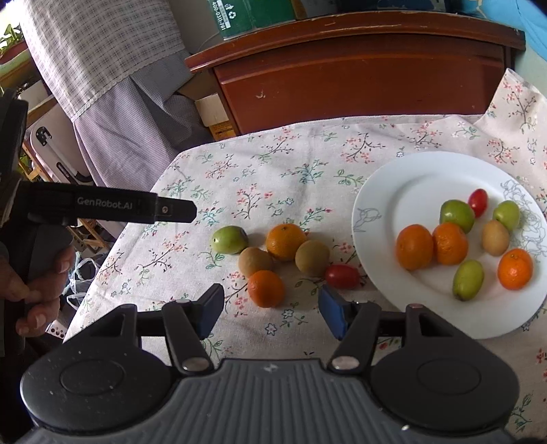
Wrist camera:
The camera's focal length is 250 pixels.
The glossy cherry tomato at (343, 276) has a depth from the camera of 181 mm.
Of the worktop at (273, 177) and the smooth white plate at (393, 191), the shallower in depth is the smooth white plate.
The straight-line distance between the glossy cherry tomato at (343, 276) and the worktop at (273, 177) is 170 mm.
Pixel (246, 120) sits 390 mm from the camera.
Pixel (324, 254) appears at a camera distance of 194 mm.
